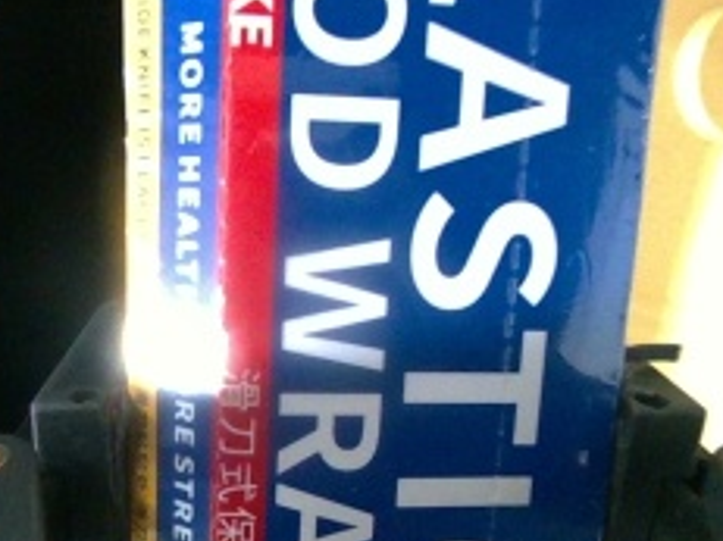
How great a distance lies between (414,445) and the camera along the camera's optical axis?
0.074 m

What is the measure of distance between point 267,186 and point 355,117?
1.1cm

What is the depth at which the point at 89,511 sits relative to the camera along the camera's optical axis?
0.231 ft

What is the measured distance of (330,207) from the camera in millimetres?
69

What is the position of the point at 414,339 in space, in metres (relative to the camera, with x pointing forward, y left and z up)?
(0.073, -0.005, -0.007)

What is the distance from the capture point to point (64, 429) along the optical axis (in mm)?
69

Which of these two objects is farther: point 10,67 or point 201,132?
point 10,67

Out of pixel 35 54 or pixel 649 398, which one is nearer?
pixel 649 398

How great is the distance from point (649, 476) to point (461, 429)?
0.023 m

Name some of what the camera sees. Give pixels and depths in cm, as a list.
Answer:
- plastic wrap box (417, 251): 7.1 cm

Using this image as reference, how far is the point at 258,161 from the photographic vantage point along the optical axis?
6.7 centimetres

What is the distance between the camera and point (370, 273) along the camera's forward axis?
71mm

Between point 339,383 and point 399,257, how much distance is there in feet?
0.047

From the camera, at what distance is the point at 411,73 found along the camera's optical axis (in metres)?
0.069

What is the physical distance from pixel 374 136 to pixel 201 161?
1.7cm

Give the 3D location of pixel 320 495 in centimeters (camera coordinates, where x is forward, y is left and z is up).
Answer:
(7.3, 0.4, -2.4)

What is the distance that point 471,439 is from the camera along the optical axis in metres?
0.075
